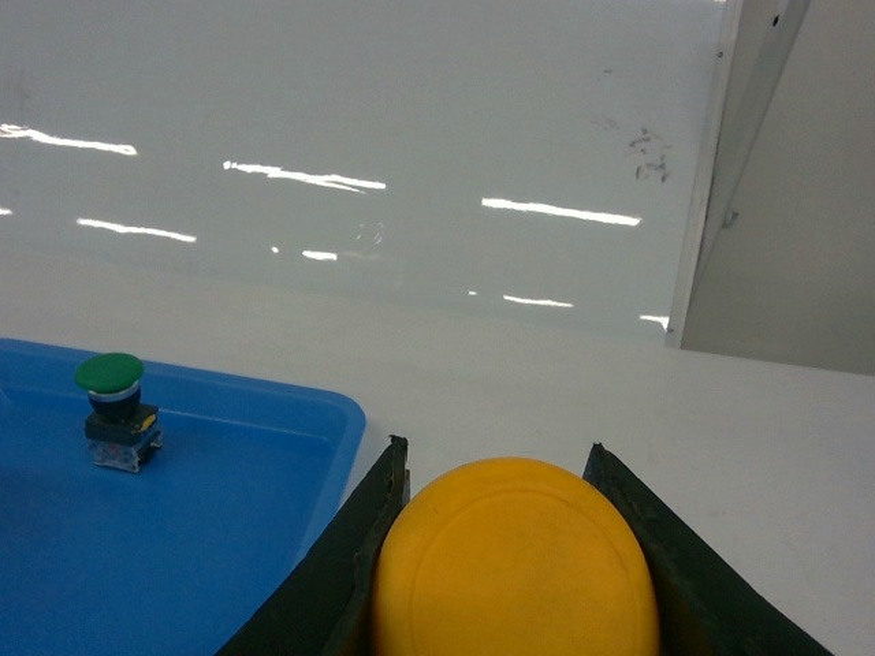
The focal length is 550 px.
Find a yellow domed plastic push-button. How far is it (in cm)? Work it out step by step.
Location: (509, 559)
Edges: (380, 556), (643, 556)
Apparent size = 643 - 380 = 263 px
True size ≈ 3.5 cm
Depth = focal length * true size / apparent size = 550 * 3.5 / 263 = 7.3 cm
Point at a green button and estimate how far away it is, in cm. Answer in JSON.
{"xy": [111, 372], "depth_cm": 34.3}
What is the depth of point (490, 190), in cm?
62.4
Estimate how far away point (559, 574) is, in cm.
7.0
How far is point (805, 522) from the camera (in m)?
0.424
